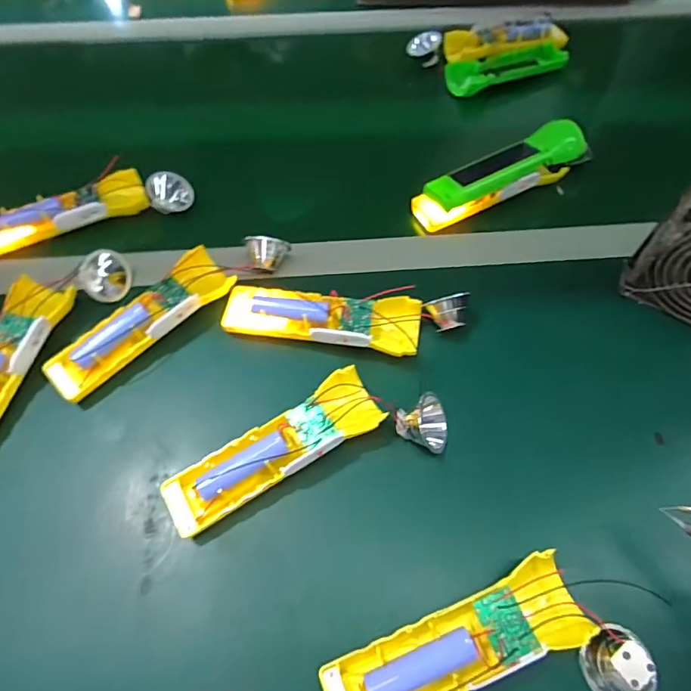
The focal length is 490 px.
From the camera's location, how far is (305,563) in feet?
1.091

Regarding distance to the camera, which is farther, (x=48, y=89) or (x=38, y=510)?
(x=48, y=89)

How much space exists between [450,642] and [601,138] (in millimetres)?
1052

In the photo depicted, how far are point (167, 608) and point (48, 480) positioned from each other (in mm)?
139

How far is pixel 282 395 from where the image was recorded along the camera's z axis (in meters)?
0.398

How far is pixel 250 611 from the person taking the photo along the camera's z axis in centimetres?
31.6

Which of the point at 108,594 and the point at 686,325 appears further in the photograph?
the point at 686,325

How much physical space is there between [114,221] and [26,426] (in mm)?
231

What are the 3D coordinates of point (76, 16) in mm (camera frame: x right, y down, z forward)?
(-422, -517, 762)

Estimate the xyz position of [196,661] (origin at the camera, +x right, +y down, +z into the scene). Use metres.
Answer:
(-0.093, 0.198, 0.304)

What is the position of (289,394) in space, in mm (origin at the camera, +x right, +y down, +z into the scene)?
(-46, 40, 399)

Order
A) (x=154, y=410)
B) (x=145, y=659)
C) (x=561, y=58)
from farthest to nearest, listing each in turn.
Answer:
(x=561, y=58) > (x=154, y=410) > (x=145, y=659)

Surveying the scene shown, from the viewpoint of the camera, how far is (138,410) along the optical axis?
15.27 inches

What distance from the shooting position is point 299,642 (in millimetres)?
308

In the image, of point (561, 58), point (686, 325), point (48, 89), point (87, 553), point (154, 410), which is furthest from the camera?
point (48, 89)

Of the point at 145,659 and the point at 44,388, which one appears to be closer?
the point at 145,659

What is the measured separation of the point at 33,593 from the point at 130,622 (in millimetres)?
74

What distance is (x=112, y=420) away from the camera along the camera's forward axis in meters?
0.385

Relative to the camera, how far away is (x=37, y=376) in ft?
1.286

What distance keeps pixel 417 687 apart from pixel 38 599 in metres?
0.256

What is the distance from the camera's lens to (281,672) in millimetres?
300

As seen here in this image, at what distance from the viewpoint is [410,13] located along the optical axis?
0.705 metres

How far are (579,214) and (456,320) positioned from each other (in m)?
0.857
